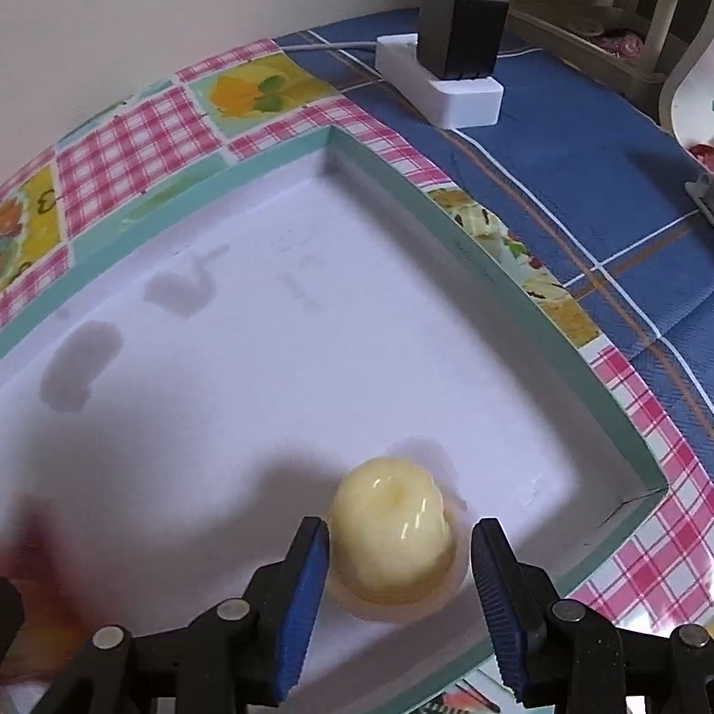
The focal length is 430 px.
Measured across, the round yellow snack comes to 3.2 centimeters.
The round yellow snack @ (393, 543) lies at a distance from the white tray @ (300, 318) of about 11.4 centimeters.
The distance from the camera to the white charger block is 21.3 centimeters.
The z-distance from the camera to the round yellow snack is 10.2 centimeters.
